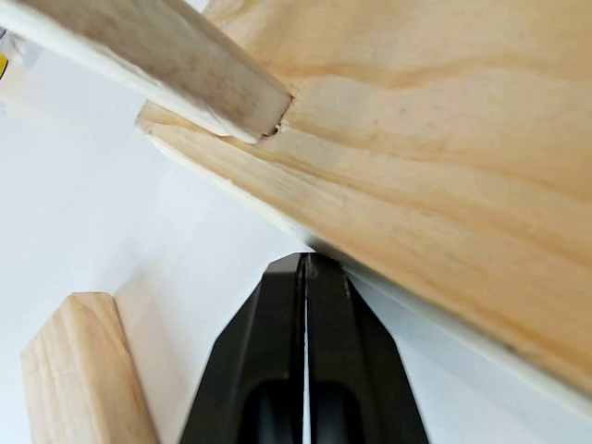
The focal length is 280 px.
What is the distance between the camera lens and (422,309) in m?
0.067

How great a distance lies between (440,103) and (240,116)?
0.172ft

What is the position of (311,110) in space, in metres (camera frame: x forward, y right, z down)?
(0.085, 0.003, -0.040)

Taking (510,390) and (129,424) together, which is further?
(129,424)

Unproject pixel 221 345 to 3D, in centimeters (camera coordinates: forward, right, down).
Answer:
(6.2, -1.8, 2.3)

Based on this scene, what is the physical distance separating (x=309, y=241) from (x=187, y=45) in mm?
56

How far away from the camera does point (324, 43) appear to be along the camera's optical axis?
90mm

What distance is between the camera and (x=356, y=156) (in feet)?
0.243

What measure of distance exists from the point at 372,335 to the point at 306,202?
38 mm

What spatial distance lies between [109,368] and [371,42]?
0.153 m

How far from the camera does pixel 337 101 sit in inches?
3.21

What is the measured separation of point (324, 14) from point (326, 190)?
0.065m

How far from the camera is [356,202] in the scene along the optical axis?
7.1 cm

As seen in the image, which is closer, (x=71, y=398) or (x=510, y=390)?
(x=510, y=390)

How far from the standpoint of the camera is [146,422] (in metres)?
0.113

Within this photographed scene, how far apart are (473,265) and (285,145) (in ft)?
0.199

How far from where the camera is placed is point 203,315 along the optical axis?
0.118 metres

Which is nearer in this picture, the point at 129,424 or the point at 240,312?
the point at 240,312

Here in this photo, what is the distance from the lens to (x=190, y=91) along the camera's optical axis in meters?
0.066

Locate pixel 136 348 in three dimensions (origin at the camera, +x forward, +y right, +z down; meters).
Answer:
(0.131, -0.077, 0.049)

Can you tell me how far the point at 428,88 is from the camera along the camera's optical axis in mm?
69
